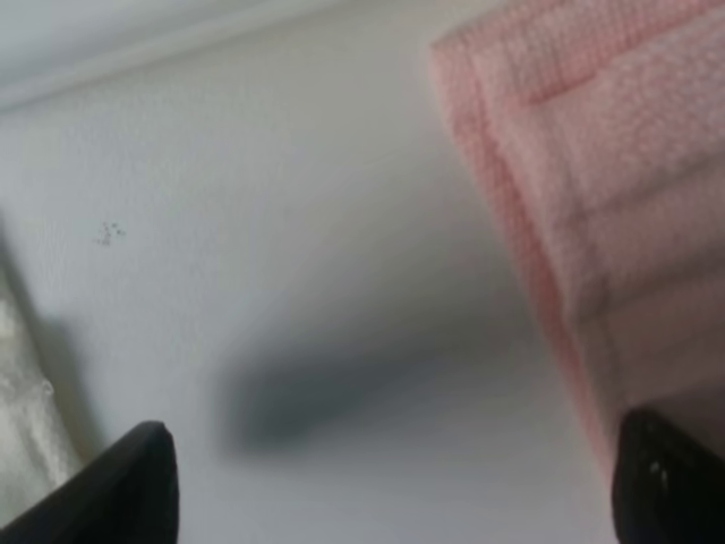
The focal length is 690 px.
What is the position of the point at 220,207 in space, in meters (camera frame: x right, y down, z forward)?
(-0.024, -0.011, 0.118)

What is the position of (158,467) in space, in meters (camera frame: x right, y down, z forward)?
(-0.029, 0.028, 0.099)

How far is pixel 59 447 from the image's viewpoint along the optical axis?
5.30 inches

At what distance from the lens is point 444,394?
0.418 ft

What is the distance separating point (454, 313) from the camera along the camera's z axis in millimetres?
122

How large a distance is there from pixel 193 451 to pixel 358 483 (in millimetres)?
33

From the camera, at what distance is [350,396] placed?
128 mm

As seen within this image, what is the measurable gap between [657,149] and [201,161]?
0.237 ft

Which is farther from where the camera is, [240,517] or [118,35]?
[240,517]

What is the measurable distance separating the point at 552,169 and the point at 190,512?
96 millimetres

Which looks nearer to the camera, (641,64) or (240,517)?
(641,64)

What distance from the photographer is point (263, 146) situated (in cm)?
11.4

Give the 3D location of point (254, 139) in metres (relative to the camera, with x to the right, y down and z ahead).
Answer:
(-0.018, -0.021, 0.114)

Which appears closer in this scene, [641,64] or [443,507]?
[641,64]

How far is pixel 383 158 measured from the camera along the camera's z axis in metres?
0.114

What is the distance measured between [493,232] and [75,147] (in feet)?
0.234

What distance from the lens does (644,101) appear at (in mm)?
103

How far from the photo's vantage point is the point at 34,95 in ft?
0.370

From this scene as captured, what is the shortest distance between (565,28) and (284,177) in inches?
1.94

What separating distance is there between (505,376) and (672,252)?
0.116ft

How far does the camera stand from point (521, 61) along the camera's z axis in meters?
0.106
